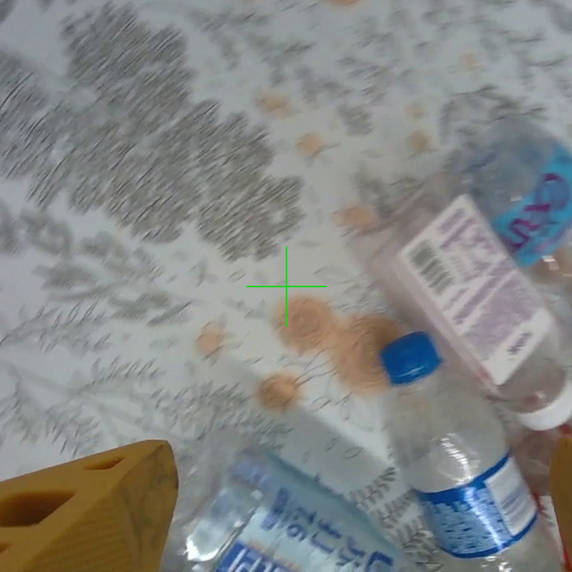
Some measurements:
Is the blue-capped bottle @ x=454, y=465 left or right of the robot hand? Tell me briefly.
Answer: Right, judging by the image.
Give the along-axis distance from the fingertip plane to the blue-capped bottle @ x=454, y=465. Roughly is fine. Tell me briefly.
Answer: 10 centimeters along the approach axis.
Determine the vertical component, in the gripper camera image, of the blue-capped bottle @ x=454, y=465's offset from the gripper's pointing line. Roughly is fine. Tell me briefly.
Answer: Looks like 11 centimeters down.
